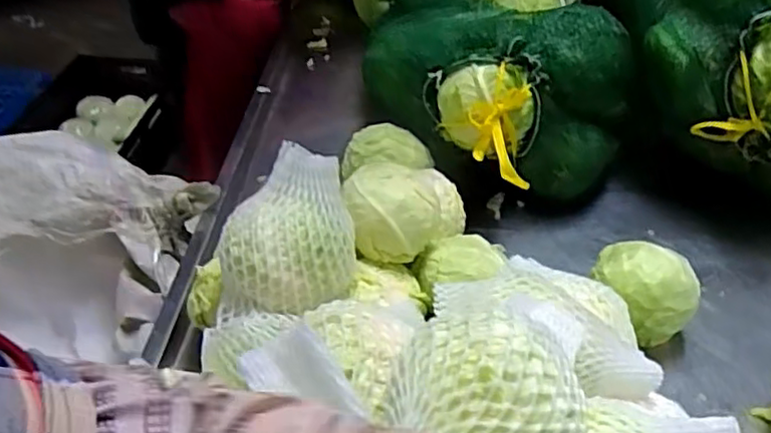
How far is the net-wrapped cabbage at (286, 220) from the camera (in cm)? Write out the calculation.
Edges: (285, 140), (285, 314)
True span ≈ 16.3 cm
Span in the image = 314 − 140 = 174 px
Focal length ≈ 670 px
Distance from the camera = focal length × true span / span in the image = 670 × 16.3 / 174 = 62.8 cm
